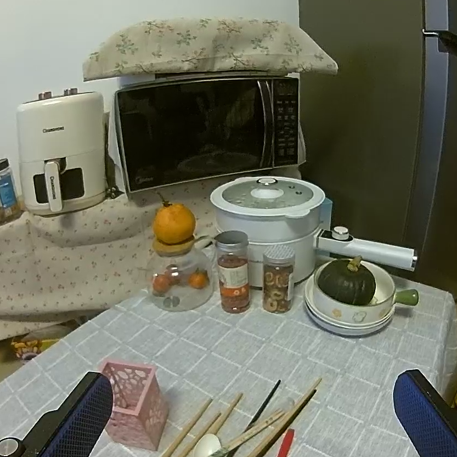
Of the two ends of the x-interval covering the white spoon at [208, 444] and the dark squash at [345, 281], which, left or right, is set by the white spoon at [208, 444]?
A. left
B. right
A.
For someone standing behind the camera and facing the same way, is the white spoon at [208, 444] to their right or left of the dark squash at [345, 281]?
A. left
B. right
A.
